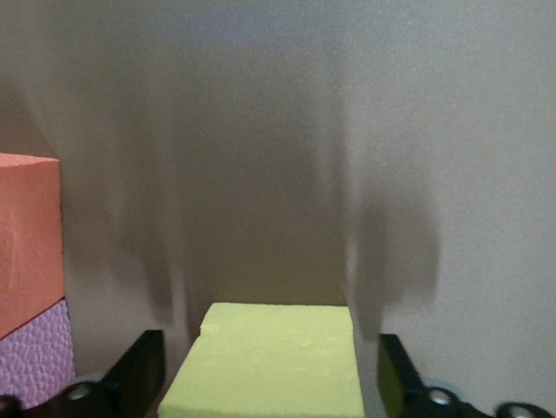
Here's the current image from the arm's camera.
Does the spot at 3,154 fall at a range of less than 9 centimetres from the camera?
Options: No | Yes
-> No
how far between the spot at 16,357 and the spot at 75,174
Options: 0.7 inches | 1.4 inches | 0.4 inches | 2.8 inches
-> 2.8 inches
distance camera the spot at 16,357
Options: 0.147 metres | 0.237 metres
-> 0.147 metres
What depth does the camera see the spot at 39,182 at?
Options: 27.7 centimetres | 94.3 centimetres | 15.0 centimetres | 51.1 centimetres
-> 15.0 centimetres
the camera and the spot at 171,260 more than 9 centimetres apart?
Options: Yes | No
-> Yes
